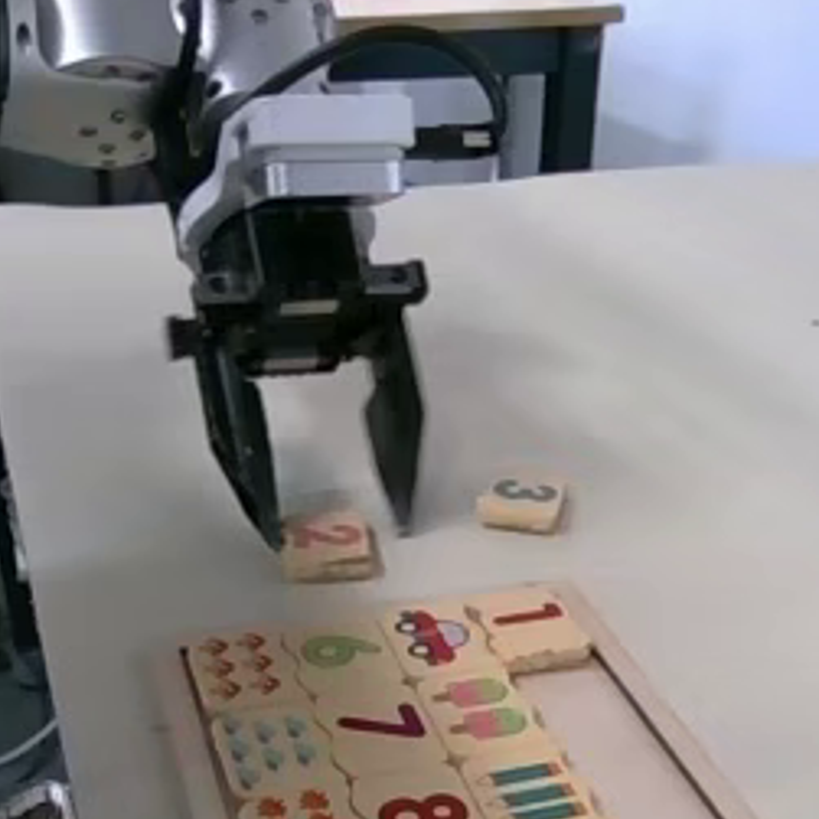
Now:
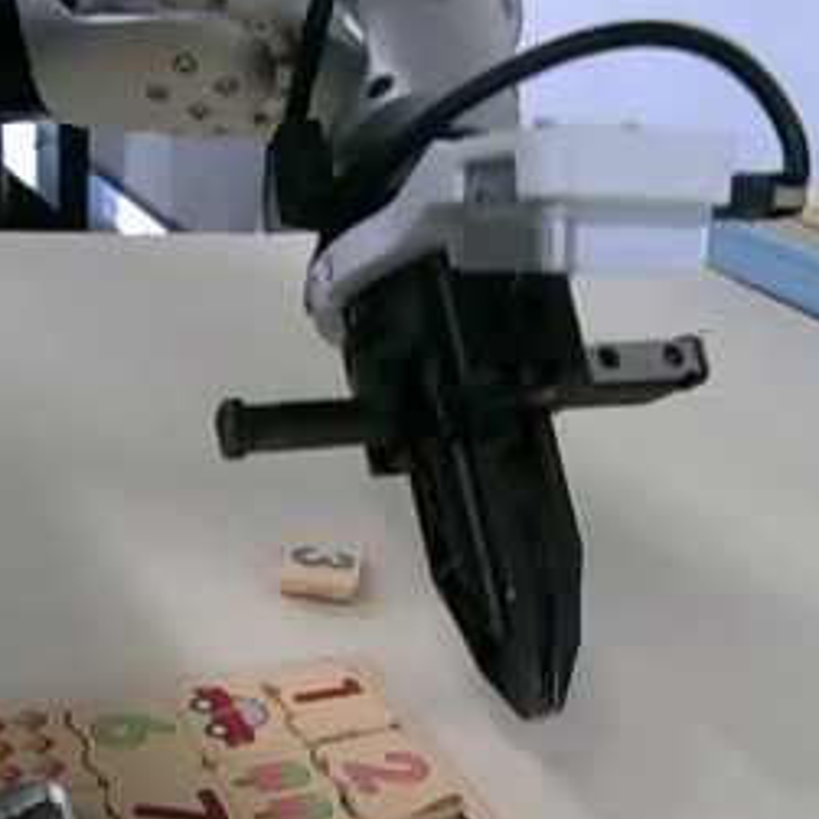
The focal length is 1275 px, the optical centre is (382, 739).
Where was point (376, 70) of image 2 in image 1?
moved
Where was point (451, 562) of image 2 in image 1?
moved
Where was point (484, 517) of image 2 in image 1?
moved
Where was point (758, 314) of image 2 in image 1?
out of view
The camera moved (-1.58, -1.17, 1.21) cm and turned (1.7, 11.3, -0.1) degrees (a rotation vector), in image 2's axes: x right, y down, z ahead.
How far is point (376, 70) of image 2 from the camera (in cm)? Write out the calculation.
Match in image 1: it moved, so can't triangulate
Depth: about 30.5 cm
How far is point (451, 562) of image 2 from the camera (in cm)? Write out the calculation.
Match in image 1: it moved, so can't triangulate
Depth: about 32.1 cm
